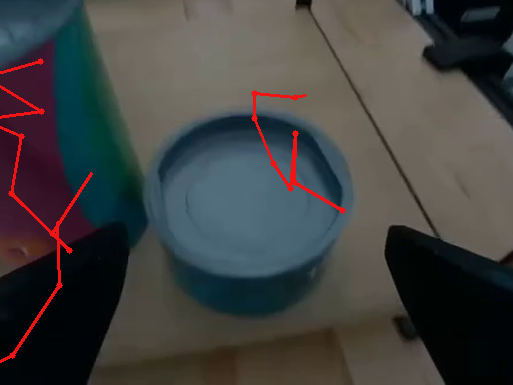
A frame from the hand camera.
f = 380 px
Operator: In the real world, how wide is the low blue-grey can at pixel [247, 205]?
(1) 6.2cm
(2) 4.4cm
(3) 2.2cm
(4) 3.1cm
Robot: 1
